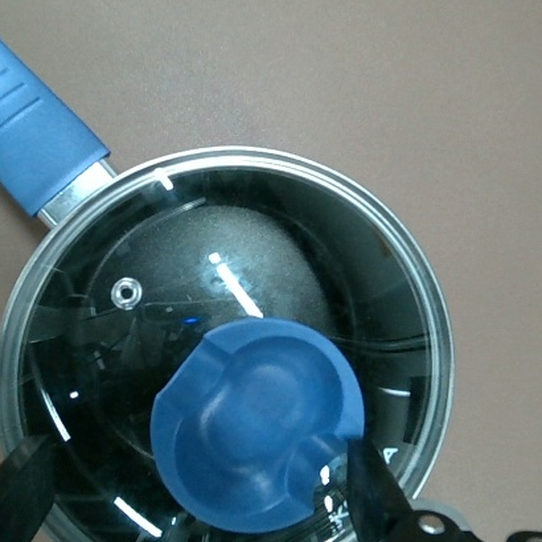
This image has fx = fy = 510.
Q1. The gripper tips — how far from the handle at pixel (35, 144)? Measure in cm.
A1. 11.8 cm

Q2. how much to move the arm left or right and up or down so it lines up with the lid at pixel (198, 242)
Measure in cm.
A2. left 0.8 cm; up 6.0 cm

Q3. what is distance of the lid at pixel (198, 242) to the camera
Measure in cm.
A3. 26.2 cm

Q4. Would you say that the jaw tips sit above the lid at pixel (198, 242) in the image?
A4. no

